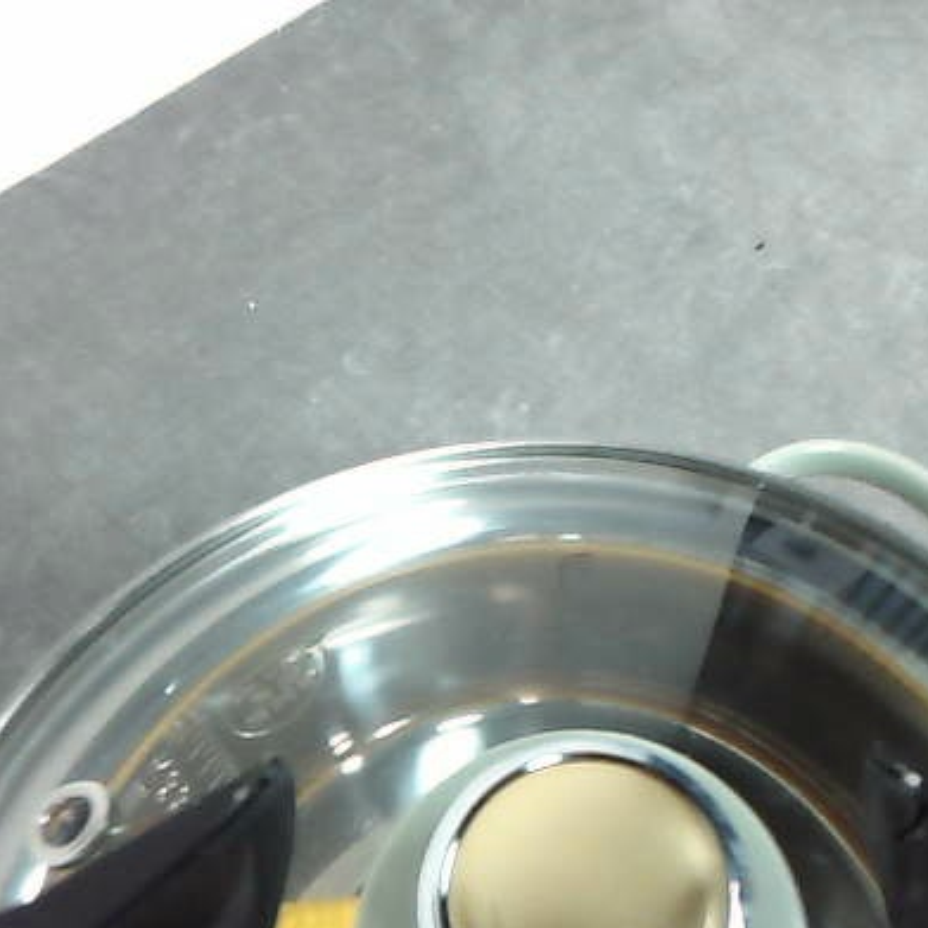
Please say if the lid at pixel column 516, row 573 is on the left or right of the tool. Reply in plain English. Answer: To grasp the lid at pixel column 516, row 573, the jaws have to slide left.
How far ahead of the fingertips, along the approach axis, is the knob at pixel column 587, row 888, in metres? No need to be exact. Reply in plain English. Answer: The approach-axis offset between the TCP and the knob at pixel column 587, row 888 is 0.01 m.
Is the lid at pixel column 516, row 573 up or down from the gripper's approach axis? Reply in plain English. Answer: In the gripper's own frame, the vertical direction toward the lid at pixel column 516, row 573 is down.
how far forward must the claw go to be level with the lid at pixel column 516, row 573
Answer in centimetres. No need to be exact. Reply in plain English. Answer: Along where the gripper points, the separation between its tips and the lid at pixel column 516, row 573 is 13 cm.
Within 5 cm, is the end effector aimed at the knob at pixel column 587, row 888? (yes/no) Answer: Yes.
